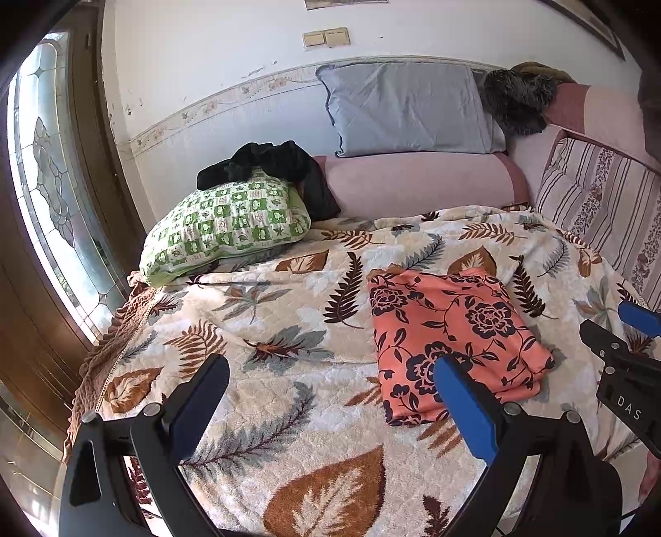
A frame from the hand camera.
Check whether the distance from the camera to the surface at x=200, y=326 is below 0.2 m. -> Nope
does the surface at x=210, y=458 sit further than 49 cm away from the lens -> Nope
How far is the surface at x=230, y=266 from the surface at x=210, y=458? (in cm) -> I get 49.8 cm.
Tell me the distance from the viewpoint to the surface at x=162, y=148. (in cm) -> 85.7 cm.
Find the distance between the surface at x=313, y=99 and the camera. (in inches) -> 30.4 in from the camera.
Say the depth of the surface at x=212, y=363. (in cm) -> The depth is 9.7 cm.
